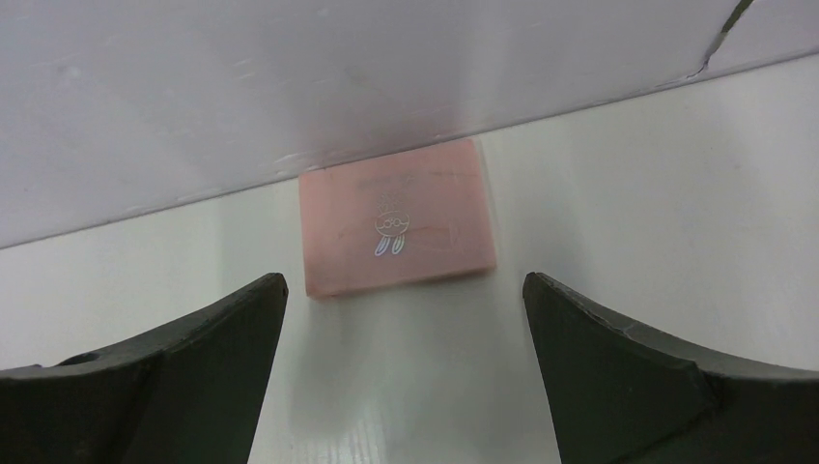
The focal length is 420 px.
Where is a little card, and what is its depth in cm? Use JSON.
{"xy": [396, 229], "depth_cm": 15.4}
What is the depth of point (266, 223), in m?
0.172
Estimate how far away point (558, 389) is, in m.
0.117
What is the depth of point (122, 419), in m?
0.065
